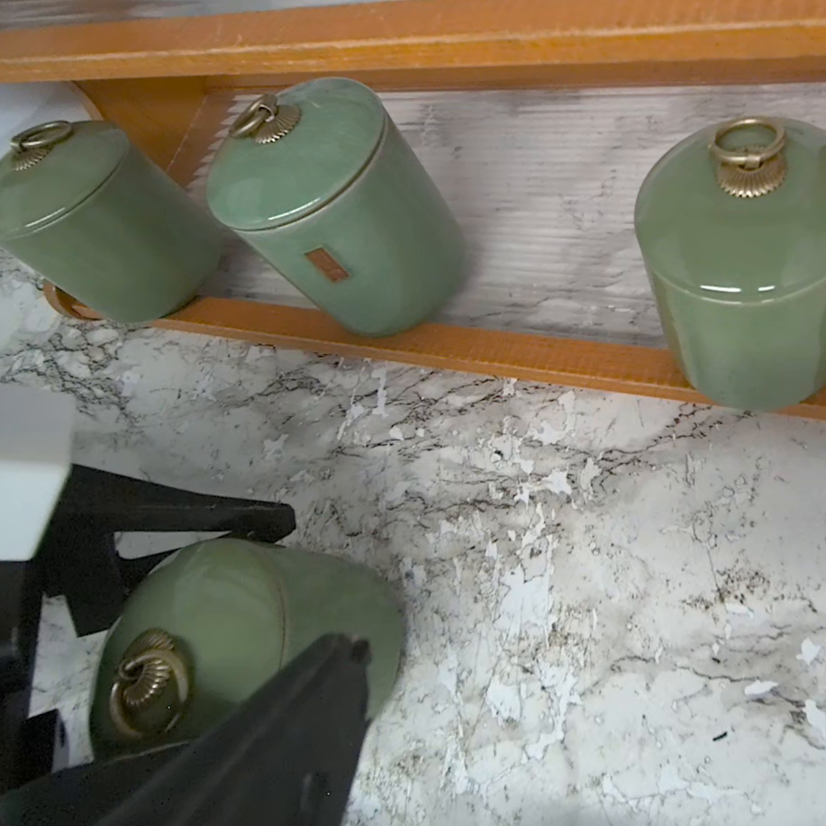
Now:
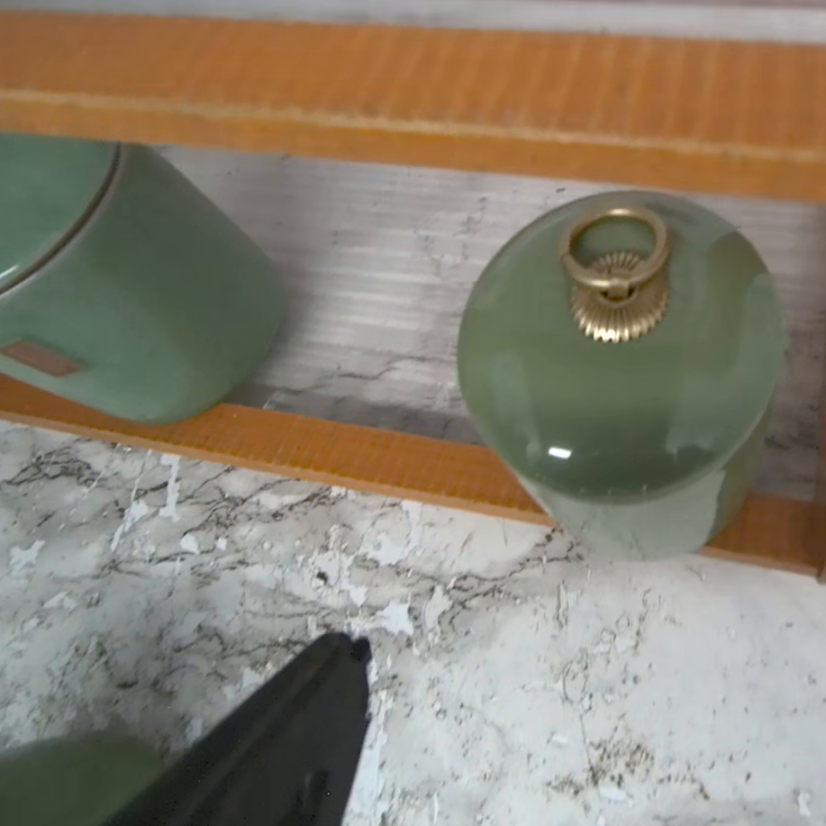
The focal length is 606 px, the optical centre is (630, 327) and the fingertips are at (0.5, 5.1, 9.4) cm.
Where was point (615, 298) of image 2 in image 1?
[749, 168]
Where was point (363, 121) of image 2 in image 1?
[616, 30]
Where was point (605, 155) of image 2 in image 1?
[762, 33]
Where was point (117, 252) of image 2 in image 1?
[376, 195]
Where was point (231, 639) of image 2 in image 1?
[431, 500]
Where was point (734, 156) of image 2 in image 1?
out of view
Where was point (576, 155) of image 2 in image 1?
[744, 36]
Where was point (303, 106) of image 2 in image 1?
[579, 27]
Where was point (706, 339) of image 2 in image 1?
[812, 208]
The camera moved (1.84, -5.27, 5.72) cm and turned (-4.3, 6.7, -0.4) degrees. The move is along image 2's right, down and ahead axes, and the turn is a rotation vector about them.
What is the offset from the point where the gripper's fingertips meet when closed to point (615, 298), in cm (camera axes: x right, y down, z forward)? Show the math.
Same point in image 1: (749, 168)
Lens distortion: small, but non-square pixels can throw off triangulation
Depth by eye ≈ 12.8 cm
Right of the camera = (x − centre x) × depth / focal length = (615 − 630) × 12.8 / 606 = -0.3 cm
Down from the camera = (y − centre y) × depth / focal length = (298 − 327) × 12.8 / 606 = -0.6 cm
From the fingertips = (right, down, depth) − fingertips = (-0.3, -0.6, 12.8) − (0.5, 5.1, 9.4) = (-0.8, -5.7, 3.4) cm
Between the fingers? no
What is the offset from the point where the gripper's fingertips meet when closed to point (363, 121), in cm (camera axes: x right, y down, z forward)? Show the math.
Same point in image 1: (616, 30)
Lens distortion: small
Corrected for the turn = (616, 30) rotated by (4.3, -6.7, 0.4) degrees = (545, -32)
Shift in x = 545 − 363 = 182 px
Pixels from centre = 545 − 630 = -85 px
Depth = (focal length × move right − pixels from centre × move ahead) / shift = (606 × 1.84 − (-85) × 5.72) / 182 = (1115.04 − (-486.2)) / 182 = 1601.24 / 182 = 8.8 cm
Right of the camera ≈ -3.9 cm
Down from the camera ≈ -2.8 cm
From the fingertips = (right, down, depth) − fingertips = (-3.9, -2.8, 8.8) − (0.5, 5.1, 9.4) = (-4.4, -7.9, -0.6) cm
Between the fingers? no
